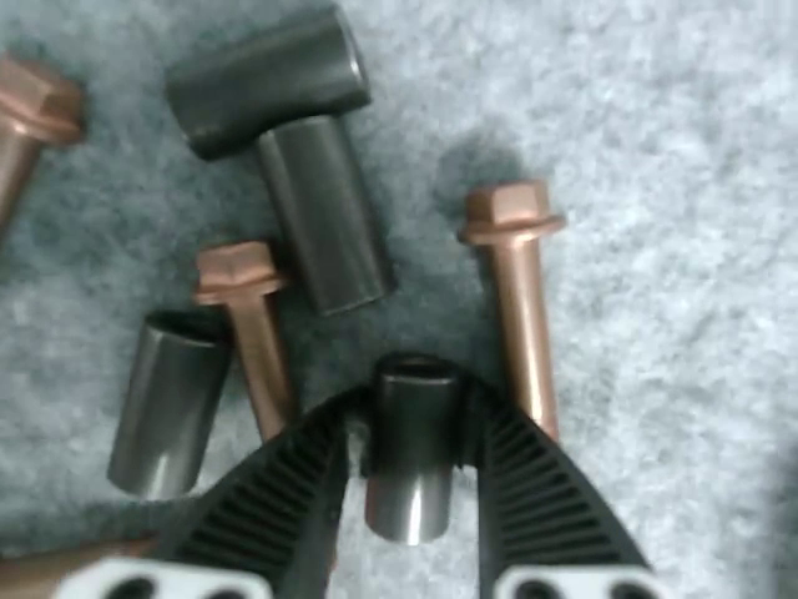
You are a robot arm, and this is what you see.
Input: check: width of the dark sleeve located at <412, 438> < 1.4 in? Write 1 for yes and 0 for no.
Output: 1
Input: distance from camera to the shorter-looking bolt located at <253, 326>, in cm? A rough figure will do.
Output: The camera is 11 cm from the shorter-looking bolt located at <253, 326>.
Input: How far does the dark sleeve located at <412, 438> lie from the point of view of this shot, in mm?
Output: 106 mm.
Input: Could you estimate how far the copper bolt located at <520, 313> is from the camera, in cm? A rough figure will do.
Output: 11 cm or so.
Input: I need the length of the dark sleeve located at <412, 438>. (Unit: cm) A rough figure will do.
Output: 4 cm end to end.
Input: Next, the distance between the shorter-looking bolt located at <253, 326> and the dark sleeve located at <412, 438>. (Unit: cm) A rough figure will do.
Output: The distance is about 4 cm.
